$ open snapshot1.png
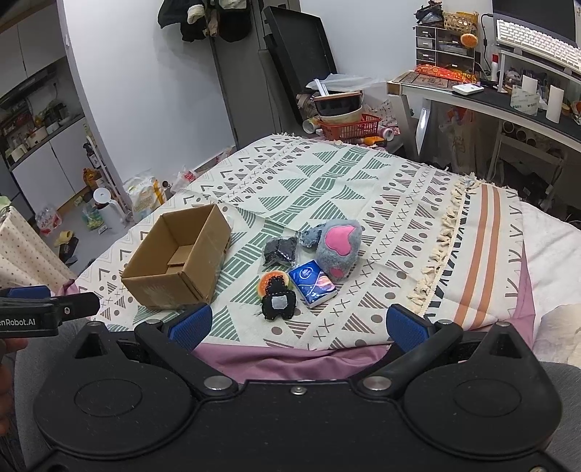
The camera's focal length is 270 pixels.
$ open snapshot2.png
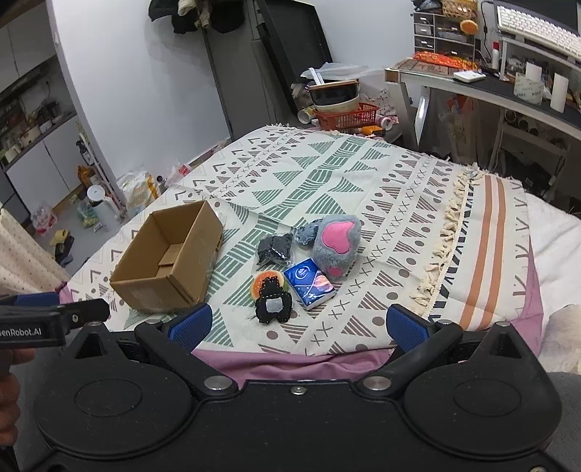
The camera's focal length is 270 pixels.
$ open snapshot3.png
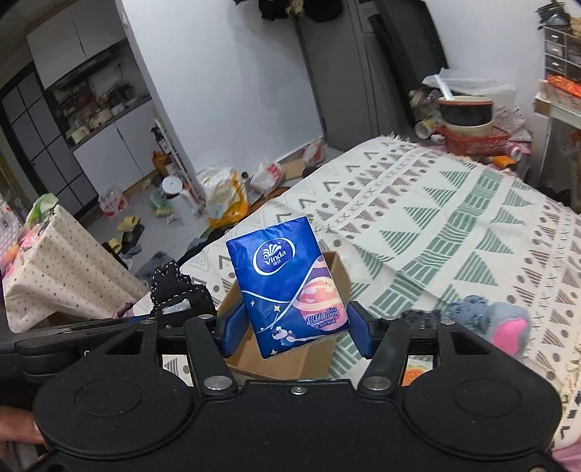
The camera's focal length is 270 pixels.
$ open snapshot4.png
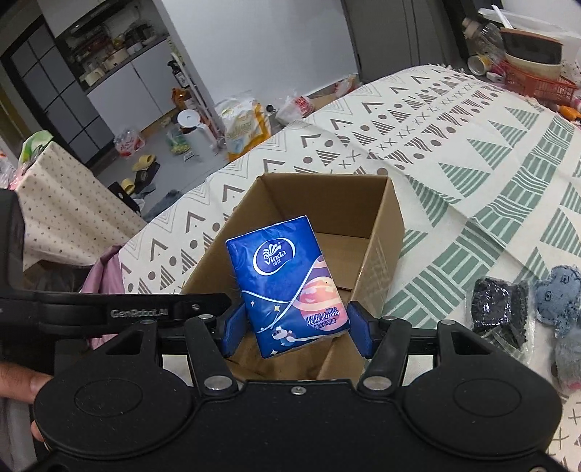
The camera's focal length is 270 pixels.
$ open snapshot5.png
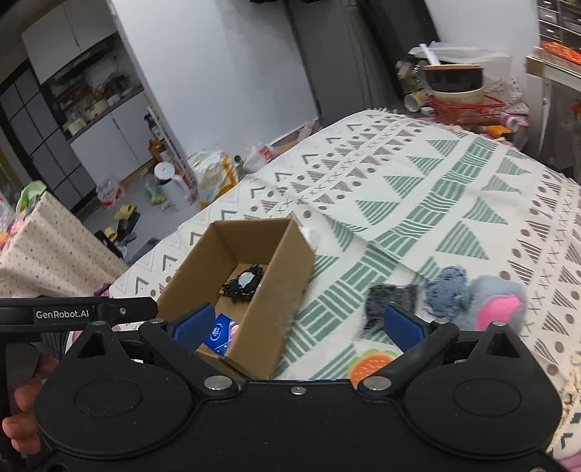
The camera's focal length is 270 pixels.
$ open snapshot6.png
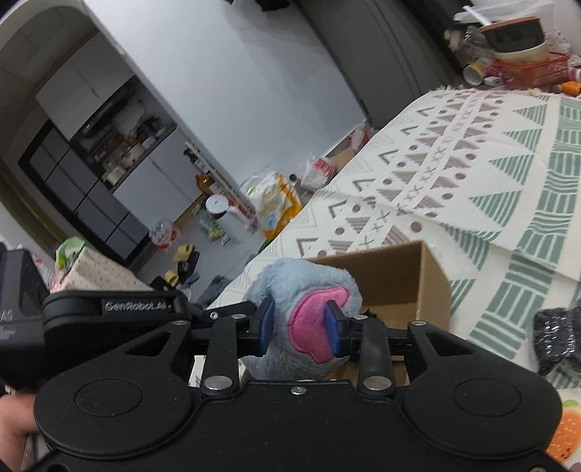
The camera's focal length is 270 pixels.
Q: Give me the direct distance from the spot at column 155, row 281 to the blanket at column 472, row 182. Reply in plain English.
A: Straight line: 57.9 inches.
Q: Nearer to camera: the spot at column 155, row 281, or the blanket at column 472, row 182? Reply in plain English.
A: Going with the blanket at column 472, row 182.
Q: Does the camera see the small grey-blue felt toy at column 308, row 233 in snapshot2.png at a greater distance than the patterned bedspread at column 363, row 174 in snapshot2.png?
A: No.
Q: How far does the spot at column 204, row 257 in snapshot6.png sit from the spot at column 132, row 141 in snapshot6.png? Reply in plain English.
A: Somewhere around 59.6 inches.
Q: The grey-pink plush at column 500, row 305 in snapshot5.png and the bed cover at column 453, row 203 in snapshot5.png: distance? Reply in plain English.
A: It's about 9.6 inches.
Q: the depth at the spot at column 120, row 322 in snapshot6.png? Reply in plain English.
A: Close to 4.0 inches.
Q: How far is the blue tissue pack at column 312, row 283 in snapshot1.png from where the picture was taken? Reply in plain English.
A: About 17.1 inches.
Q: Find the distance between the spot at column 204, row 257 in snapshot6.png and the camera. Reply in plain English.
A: The depth is 67.3 inches.
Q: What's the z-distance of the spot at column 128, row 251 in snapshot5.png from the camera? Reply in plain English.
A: Its depth is about 56.6 inches.
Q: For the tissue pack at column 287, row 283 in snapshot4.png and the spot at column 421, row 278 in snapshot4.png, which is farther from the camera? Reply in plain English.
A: Looks like the spot at column 421, row 278 in snapshot4.png.
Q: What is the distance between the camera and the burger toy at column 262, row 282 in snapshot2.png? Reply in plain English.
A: Its depth is about 15.4 inches.
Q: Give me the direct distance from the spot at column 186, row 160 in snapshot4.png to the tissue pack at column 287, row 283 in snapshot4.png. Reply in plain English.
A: Around 63.3 inches, point to point.
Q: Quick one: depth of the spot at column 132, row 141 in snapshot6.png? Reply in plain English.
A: Roughly 84.4 inches from the viewpoint.
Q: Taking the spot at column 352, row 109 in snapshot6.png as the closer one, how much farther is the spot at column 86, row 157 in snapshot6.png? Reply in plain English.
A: It's 22.7 inches deeper.
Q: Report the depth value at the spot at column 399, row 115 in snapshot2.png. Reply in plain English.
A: It's roughly 29.3 inches from the lens.
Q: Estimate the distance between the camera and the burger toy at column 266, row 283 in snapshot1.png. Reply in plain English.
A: Looks like 17.1 inches.
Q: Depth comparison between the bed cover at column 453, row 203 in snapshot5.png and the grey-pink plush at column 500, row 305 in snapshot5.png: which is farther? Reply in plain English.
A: The bed cover.
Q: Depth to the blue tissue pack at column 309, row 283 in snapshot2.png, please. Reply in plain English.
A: It's 16.0 inches away.
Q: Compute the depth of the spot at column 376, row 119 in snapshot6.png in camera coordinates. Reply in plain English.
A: Estimated at 60.9 inches.
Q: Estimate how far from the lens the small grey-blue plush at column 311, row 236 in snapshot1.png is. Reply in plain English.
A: It's about 19.6 inches away.
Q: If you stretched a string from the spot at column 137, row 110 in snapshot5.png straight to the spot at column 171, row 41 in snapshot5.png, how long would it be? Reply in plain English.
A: Roughly 50.7 inches in a straight line.
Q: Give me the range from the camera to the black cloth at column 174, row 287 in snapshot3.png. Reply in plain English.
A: The depth is 7.7 inches.
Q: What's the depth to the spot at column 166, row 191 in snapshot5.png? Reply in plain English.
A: 56.9 inches, roughly.
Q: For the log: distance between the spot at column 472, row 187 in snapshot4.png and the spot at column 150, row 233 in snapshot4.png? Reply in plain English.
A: About 21.0 inches, straight-line.
